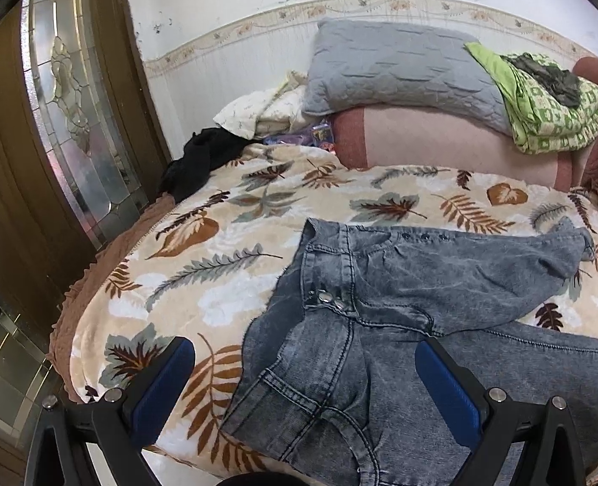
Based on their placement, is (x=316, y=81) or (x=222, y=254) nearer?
(x=222, y=254)

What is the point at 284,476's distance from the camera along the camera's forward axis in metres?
0.170

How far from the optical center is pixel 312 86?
65.1cm

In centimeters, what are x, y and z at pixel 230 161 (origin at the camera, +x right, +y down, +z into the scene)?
(-22.1, -26.8, 80.3)

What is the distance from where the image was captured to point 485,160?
1.852 feet

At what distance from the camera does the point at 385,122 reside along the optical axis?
2.114 feet

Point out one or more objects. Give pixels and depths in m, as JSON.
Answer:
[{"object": "grey denim pants", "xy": [373, 334], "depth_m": 0.240}, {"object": "metal buttons", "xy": [326, 297], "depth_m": 0.290}, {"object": "leaf-patterned blanket", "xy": [237, 270], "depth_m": 0.407}]

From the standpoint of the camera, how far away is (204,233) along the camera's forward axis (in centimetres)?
49.3

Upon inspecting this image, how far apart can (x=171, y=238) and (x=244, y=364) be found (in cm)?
36.2

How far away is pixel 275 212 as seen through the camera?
0.520m

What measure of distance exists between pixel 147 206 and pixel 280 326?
111.3 centimetres

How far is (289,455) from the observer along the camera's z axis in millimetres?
173

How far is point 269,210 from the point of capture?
20.83 inches

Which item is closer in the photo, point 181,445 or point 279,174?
point 181,445

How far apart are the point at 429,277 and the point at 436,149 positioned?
484 millimetres

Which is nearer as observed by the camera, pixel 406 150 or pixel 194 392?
pixel 194 392

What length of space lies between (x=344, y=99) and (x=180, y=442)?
809mm

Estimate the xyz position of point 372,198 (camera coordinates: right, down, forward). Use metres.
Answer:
(0.156, -0.096, 0.539)
